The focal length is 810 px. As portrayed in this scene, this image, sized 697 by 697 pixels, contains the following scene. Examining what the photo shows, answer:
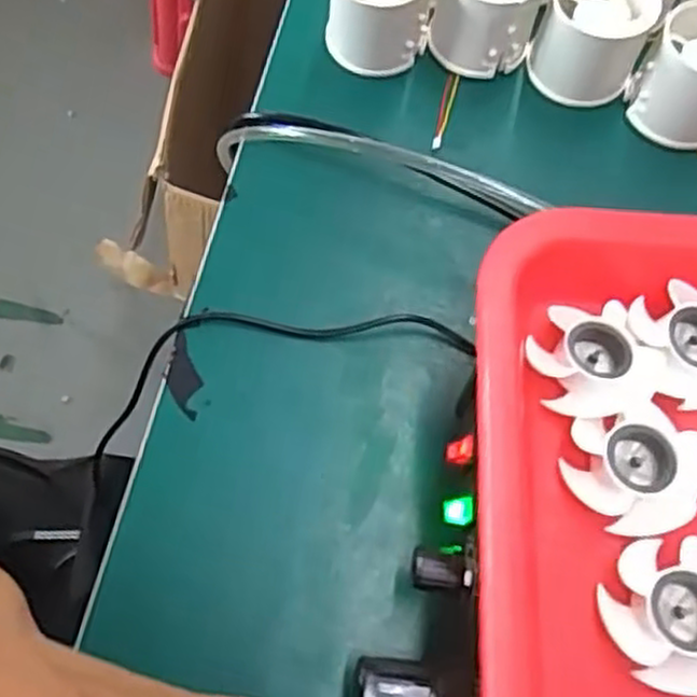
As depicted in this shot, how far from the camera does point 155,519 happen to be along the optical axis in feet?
1.110

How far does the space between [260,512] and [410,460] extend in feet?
0.225

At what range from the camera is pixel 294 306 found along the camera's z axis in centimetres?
37.9

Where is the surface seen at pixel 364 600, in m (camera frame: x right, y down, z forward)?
(0.006, 0.101, 0.337)

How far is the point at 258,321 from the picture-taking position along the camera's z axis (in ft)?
1.232

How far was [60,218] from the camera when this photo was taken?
123.8 centimetres

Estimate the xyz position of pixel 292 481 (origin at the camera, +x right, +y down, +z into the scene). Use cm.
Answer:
(-2.5, 5.6, 35.3)

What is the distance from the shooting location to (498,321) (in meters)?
0.286

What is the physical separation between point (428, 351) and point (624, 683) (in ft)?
0.520

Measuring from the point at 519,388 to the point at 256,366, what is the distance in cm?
12.8

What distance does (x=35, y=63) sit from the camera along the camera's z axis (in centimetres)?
144.0

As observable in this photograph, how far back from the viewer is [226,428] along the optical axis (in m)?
0.359

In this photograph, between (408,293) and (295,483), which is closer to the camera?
(295,483)

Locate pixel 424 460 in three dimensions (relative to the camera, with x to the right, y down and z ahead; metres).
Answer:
(0.033, 0.048, 0.360)

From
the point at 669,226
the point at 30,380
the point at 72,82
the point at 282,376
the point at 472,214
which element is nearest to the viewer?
the point at 669,226

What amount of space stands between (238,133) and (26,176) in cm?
99.1

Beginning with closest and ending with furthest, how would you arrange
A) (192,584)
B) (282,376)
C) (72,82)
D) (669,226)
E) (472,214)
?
1. (669,226)
2. (192,584)
3. (282,376)
4. (472,214)
5. (72,82)

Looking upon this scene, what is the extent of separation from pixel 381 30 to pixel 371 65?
0.027 m

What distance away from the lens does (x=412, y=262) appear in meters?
0.396

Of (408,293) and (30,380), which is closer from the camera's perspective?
(408,293)

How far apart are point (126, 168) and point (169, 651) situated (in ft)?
3.527

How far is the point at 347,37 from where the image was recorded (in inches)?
16.27

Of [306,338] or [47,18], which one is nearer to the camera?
[306,338]
